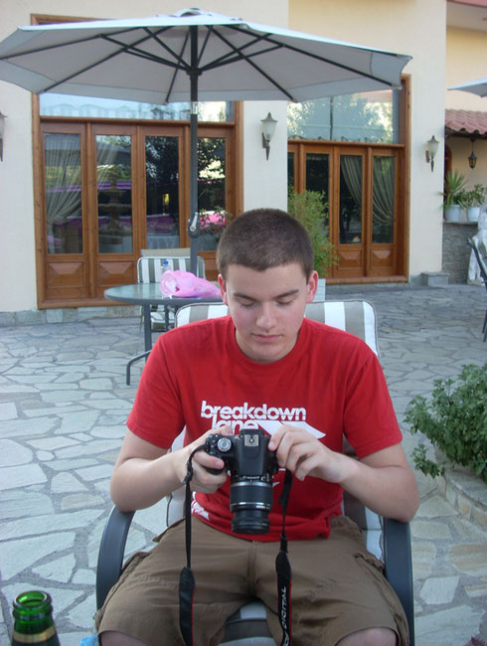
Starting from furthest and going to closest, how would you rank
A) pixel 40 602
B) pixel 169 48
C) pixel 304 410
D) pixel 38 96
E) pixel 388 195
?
pixel 388 195, pixel 38 96, pixel 169 48, pixel 304 410, pixel 40 602

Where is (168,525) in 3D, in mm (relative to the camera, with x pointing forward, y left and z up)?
(1984, 228, -613)

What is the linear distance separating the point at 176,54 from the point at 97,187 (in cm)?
487

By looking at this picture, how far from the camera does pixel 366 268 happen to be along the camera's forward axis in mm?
12500

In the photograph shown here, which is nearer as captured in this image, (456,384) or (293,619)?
(293,619)

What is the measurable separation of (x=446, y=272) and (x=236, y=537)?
39.2ft

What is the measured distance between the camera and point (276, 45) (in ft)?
15.8

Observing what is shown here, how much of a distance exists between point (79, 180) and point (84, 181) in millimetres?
86

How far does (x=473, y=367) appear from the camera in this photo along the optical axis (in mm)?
3287

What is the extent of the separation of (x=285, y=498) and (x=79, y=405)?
3757 mm

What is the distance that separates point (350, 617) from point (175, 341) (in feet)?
2.60

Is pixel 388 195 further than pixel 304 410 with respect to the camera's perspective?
Yes

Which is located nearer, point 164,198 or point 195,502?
point 195,502

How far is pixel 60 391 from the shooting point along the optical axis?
538 cm

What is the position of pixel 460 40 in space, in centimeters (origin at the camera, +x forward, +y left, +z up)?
(1448, -481, 626)

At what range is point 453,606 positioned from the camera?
2.38 metres

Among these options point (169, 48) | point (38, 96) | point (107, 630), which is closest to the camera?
point (107, 630)

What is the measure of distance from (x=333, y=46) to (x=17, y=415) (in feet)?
11.1

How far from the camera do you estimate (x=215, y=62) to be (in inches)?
195

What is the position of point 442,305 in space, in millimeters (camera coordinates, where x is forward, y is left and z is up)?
(10141, -3088, 270)

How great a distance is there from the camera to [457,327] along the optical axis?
26.7 ft

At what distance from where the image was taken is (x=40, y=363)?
6.43 metres

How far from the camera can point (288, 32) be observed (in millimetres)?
4078
